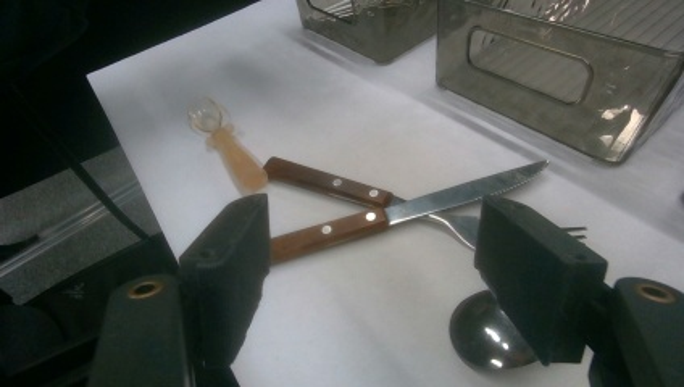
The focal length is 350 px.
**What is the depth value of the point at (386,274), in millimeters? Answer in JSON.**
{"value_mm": 197}

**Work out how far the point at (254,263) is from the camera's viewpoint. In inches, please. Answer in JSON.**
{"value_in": 3.4}

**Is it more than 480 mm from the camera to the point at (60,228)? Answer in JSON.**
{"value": true}

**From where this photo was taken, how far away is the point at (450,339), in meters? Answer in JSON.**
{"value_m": 0.169}

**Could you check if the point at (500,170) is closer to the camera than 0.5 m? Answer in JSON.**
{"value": true}

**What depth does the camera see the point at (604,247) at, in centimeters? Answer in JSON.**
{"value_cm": 18.6}

